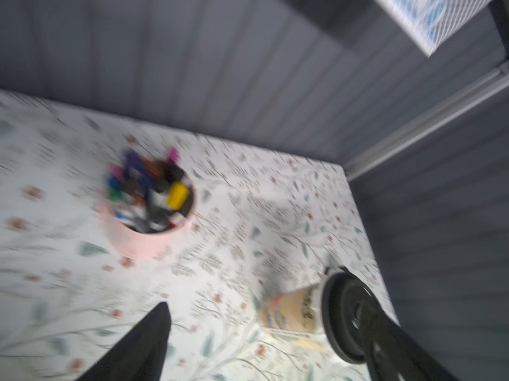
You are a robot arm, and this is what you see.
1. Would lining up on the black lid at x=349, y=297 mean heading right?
yep
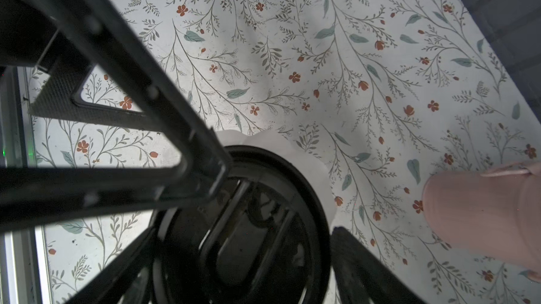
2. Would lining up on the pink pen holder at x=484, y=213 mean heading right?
yep
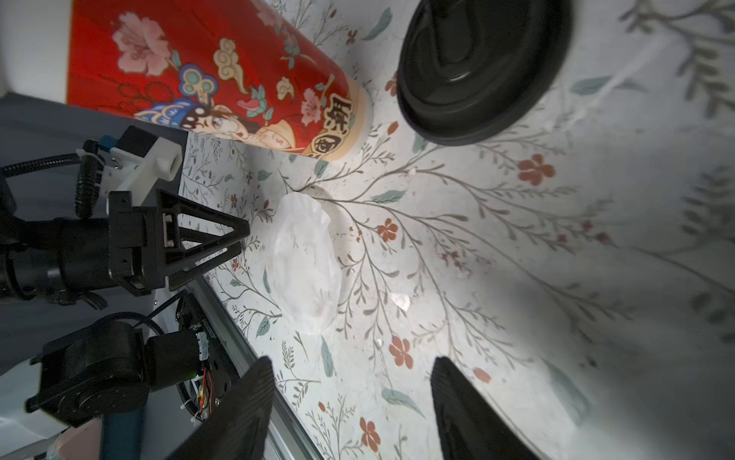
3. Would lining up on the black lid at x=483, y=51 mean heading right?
yep
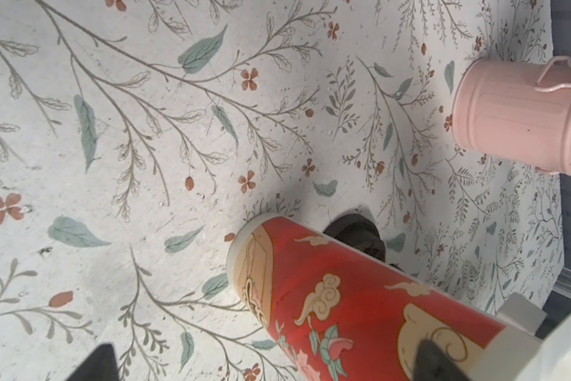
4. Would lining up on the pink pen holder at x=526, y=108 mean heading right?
yep
